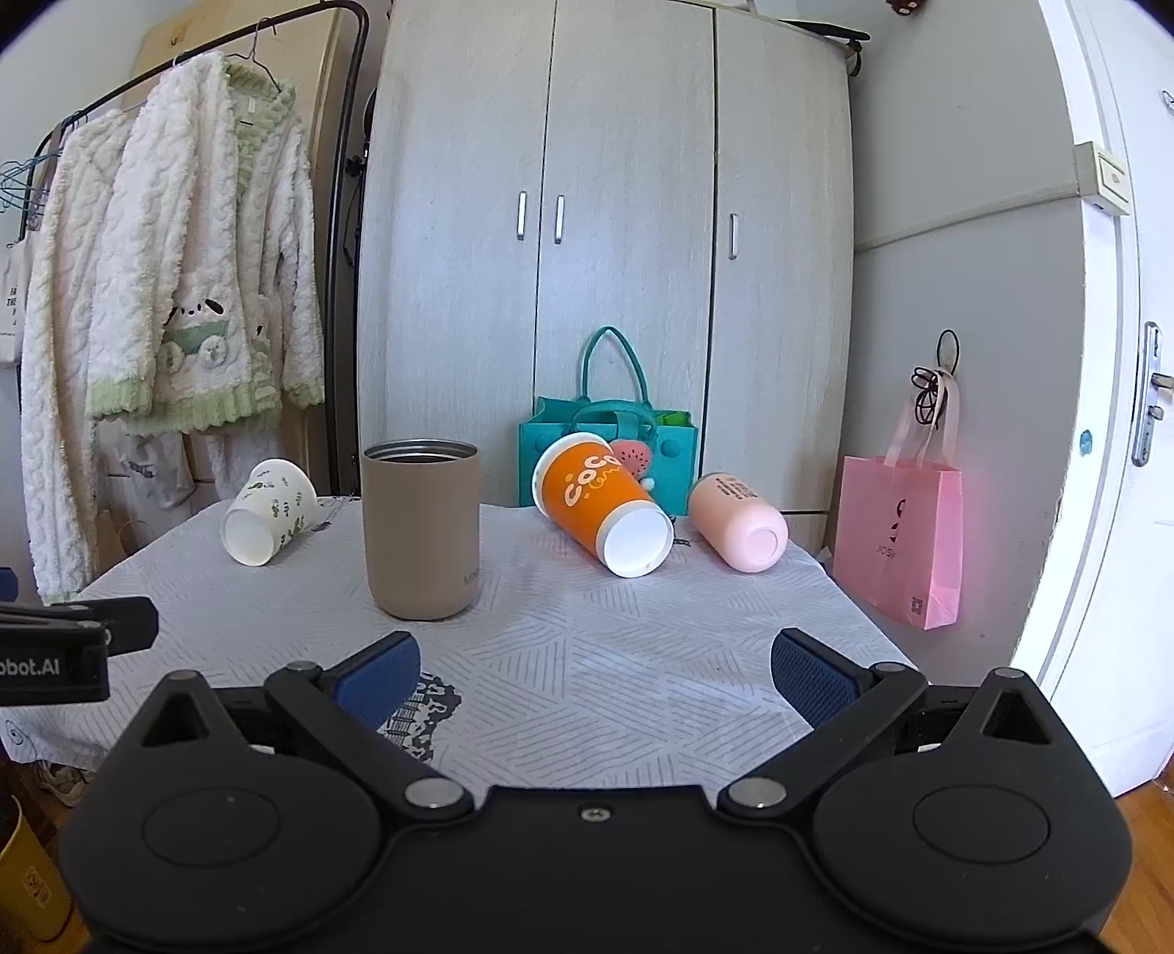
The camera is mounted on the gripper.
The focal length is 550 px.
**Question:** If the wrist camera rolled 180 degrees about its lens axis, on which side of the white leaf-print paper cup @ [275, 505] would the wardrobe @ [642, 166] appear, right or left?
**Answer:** Left

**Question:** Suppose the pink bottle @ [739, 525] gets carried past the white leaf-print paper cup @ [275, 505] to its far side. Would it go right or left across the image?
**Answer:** Left

